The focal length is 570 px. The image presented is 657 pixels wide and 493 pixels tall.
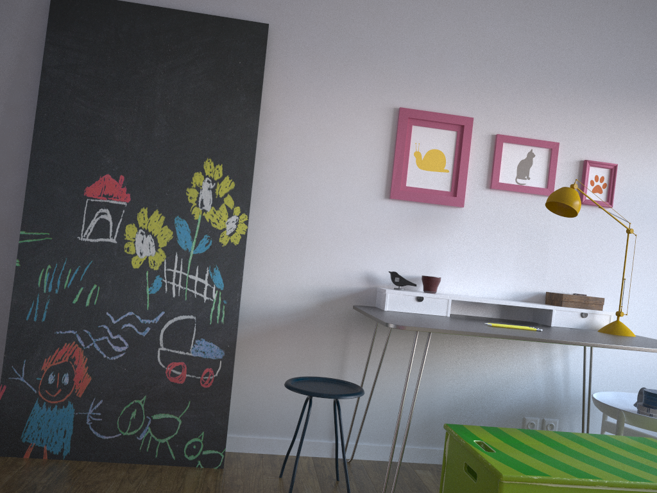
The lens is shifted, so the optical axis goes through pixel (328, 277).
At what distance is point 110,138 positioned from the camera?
2499 millimetres

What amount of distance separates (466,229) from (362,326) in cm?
71

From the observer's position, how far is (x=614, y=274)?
293 cm

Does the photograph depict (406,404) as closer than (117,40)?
No

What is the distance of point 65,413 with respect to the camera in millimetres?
2408

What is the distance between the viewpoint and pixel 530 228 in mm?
2858

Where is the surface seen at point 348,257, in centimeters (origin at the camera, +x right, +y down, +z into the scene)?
(9, -10, 275)

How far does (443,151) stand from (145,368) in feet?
5.64

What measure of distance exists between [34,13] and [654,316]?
3.34 meters

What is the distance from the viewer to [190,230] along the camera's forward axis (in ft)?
8.28

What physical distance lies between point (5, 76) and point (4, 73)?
0.04ft

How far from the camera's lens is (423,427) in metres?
2.83

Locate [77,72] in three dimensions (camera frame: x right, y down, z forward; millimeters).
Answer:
(-1104, -903, 2496)

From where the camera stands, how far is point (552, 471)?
1610 mm

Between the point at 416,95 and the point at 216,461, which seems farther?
the point at 416,95

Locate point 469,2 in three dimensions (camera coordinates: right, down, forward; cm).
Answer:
(69, -135, 277)

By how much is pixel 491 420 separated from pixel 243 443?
124 centimetres

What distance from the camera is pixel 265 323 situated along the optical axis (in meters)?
2.71

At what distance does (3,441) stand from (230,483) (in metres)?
0.96

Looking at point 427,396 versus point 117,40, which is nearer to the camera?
point 117,40

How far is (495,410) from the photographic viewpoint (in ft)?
9.42
